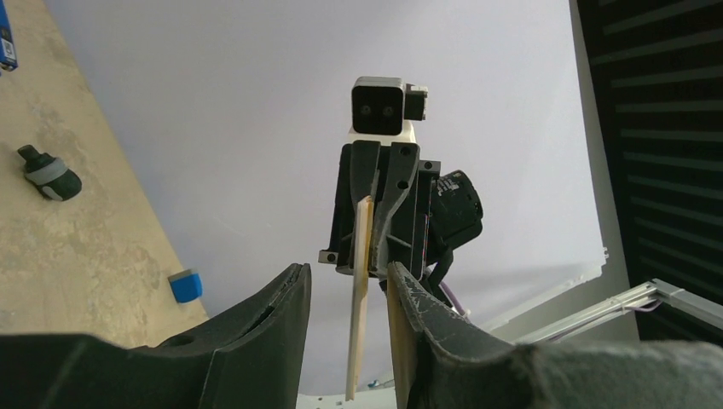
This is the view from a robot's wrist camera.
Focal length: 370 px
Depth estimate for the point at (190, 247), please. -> around 70.1 cm
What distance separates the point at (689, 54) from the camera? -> around 168.8 cm
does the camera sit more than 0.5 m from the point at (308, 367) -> yes
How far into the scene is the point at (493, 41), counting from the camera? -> around 74.4 cm
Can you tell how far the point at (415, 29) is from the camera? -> around 70.4 cm
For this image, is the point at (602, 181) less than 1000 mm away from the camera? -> no
